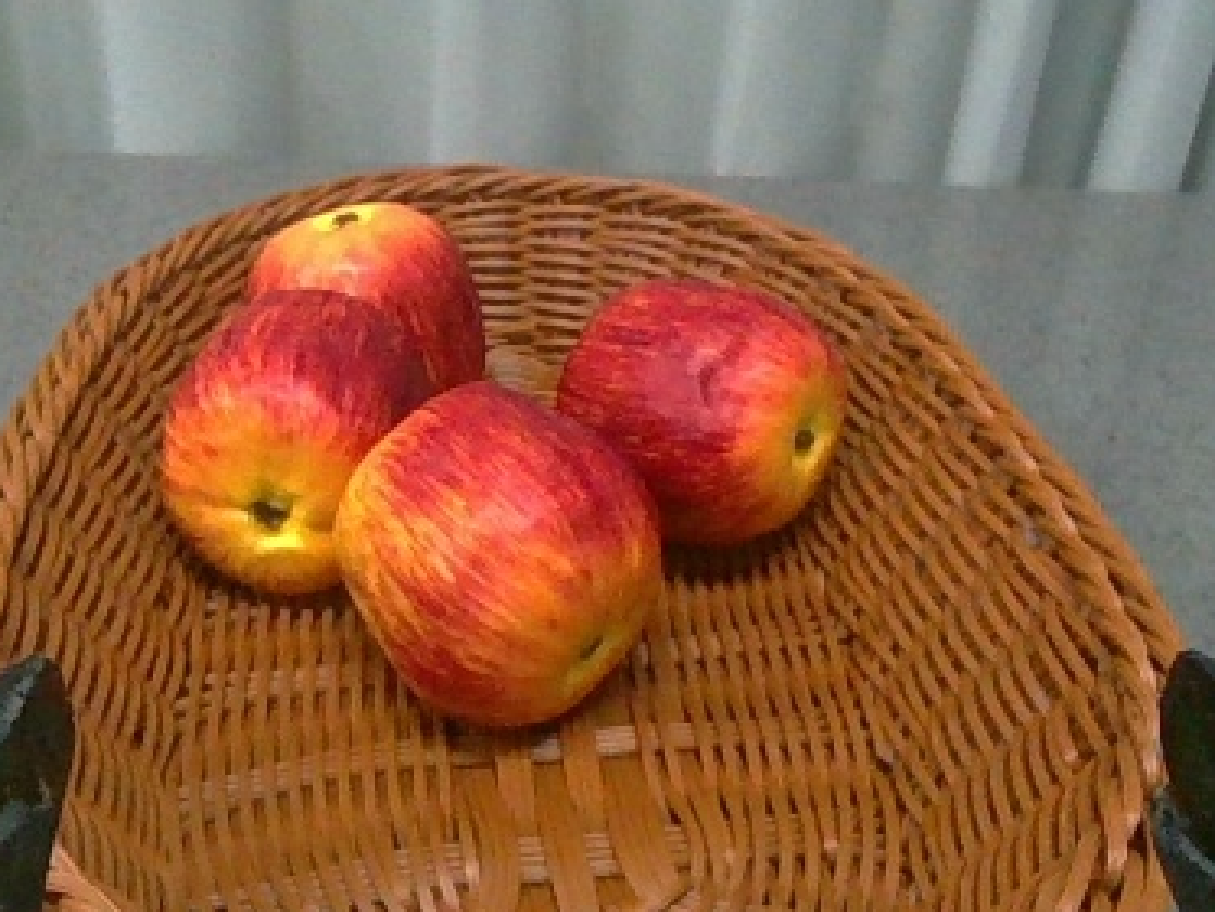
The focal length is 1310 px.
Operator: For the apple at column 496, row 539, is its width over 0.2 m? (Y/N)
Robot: N
